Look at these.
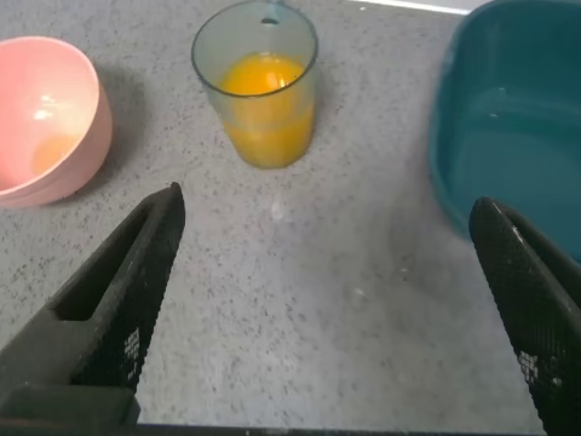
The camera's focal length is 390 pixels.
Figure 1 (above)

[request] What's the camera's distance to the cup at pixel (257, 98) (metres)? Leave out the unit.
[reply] 0.25
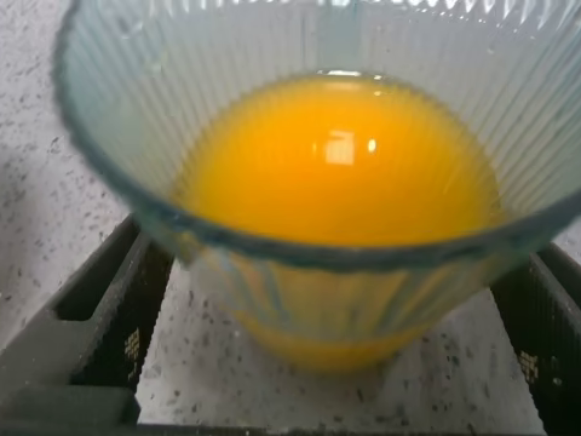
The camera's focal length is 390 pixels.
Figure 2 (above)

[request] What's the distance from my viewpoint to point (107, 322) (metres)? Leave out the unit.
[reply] 0.08
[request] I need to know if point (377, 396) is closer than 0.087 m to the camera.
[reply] no
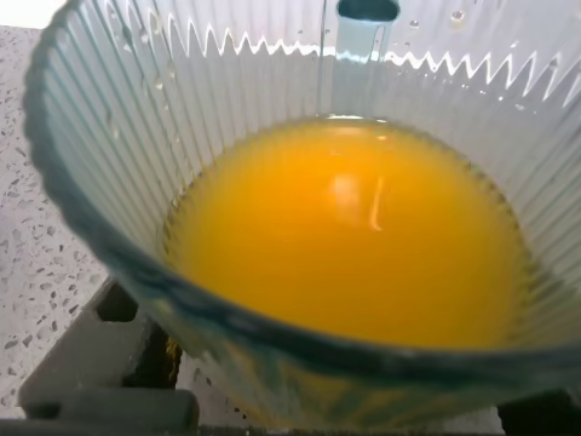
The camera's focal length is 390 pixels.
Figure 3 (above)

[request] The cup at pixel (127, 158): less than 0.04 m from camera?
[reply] no
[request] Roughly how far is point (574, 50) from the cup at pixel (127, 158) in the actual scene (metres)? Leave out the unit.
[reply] 0.12
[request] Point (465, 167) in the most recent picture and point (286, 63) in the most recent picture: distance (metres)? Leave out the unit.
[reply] 0.07
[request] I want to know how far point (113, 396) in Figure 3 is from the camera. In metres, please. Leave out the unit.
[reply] 0.06
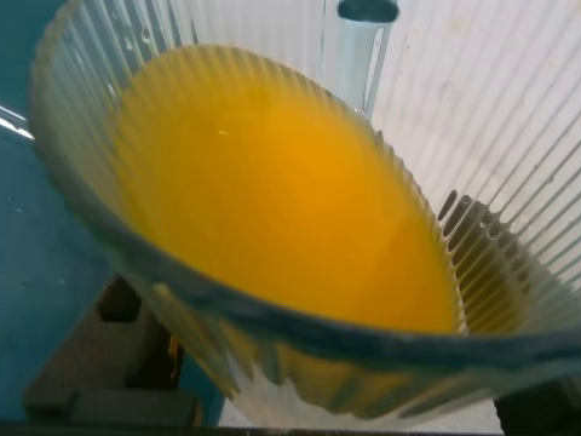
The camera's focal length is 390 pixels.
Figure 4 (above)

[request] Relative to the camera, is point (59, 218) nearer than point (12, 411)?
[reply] no
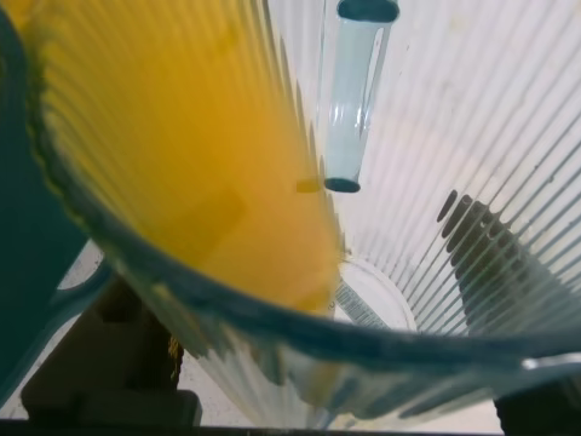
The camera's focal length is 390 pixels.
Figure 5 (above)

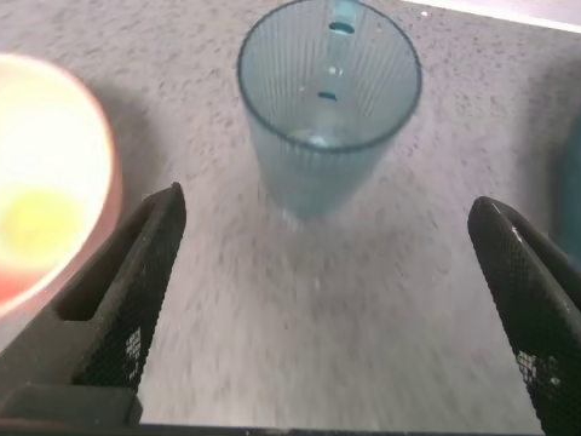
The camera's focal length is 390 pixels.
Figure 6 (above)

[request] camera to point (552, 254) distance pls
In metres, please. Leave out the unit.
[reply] 0.09
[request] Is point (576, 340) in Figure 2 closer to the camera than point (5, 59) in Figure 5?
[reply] yes
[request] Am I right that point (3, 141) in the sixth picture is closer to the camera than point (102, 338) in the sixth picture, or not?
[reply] no
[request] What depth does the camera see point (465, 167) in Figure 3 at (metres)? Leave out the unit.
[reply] 0.13
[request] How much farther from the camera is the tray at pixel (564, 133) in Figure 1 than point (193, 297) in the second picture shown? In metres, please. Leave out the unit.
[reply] 0.19
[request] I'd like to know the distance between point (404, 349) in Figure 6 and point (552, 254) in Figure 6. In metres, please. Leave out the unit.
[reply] 0.17
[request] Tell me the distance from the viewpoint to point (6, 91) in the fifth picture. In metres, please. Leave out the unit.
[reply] 0.17
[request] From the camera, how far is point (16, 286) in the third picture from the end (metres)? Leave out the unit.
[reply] 0.19
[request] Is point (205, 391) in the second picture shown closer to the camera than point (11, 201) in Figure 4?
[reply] yes
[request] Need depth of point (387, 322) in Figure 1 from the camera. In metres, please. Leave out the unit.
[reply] 0.29
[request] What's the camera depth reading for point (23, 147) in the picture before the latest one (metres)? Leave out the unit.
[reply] 0.17
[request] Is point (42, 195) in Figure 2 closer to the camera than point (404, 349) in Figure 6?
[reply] yes
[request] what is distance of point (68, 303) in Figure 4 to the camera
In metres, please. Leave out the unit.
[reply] 0.20
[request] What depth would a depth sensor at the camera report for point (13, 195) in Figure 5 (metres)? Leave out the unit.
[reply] 0.15
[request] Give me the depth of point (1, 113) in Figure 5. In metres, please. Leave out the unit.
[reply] 0.17
